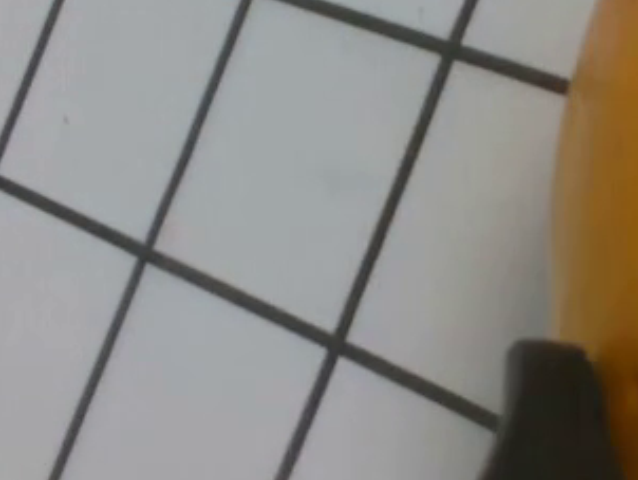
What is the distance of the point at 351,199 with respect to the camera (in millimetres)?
217

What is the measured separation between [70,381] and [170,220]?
3.6 cm

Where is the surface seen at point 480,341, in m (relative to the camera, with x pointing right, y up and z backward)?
(0.026, -0.016, -0.202)

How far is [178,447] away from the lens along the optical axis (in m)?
0.230

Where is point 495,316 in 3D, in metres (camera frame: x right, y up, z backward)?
(0.028, -0.012, -0.201)

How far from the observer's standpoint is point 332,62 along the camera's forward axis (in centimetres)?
22.3

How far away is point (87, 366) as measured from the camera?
0.244 meters

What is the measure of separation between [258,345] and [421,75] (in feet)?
0.180

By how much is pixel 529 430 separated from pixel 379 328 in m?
0.120

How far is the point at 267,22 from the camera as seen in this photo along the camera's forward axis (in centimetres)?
23.2

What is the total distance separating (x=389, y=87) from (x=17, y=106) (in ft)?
0.279

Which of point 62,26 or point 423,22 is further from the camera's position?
point 62,26

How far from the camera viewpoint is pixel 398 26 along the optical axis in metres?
0.217

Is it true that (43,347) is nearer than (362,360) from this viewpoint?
No

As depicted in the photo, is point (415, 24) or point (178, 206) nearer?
point (415, 24)

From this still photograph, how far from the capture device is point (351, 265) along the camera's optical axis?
21.6cm

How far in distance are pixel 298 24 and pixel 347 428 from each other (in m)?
0.072

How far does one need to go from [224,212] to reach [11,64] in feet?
0.206

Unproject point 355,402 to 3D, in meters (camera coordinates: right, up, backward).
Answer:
(0.006, -0.027, -0.214)

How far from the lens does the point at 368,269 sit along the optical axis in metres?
0.215

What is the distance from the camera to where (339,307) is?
0.217m
